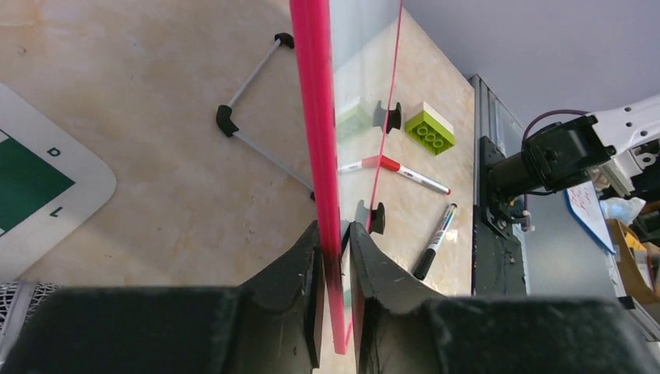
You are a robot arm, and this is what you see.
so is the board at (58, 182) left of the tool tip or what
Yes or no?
Yes.
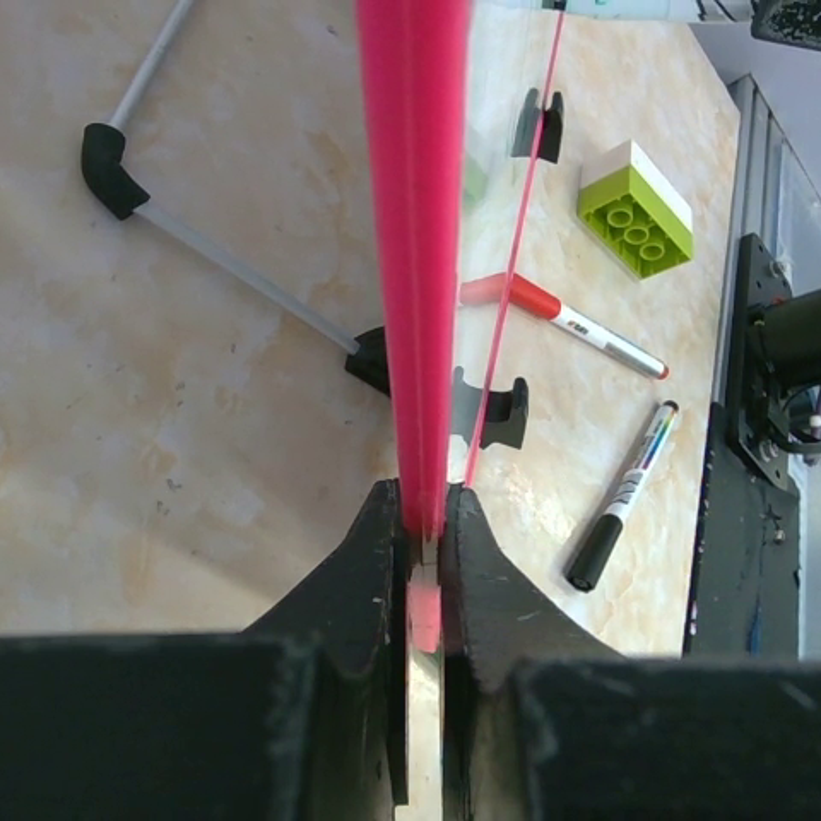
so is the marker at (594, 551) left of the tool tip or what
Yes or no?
No.
